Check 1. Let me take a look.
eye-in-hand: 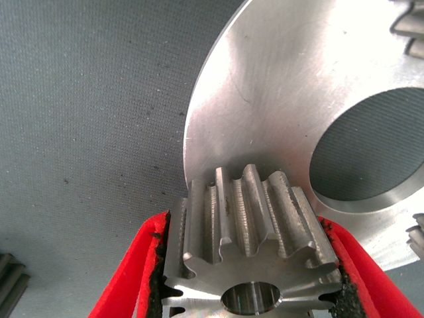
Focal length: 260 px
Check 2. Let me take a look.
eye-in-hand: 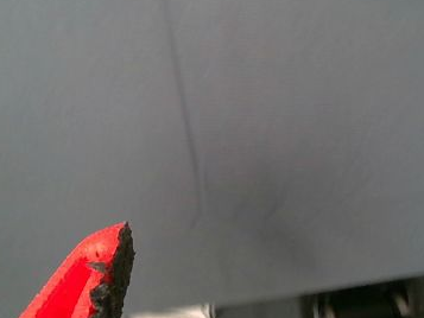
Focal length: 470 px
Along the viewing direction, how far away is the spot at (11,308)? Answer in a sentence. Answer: The range from the camera to the spot at (11,308) is 14.0 in.
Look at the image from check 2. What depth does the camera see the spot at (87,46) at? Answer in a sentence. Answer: Relative to the camera, the spot at (87,46) sits at a depth of 12.1 in.
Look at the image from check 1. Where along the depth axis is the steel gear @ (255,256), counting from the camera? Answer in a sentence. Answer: The estimated depth of the steel gear @ (255,256) from the camera is 2.5 in.
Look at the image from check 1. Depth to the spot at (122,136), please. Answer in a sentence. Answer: The picture puts the spot at (122,136) at a depth of 3.5 in.
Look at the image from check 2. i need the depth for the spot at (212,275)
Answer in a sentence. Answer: The estimated depth of the spot at (212,275) from the camera is 13.6 in.
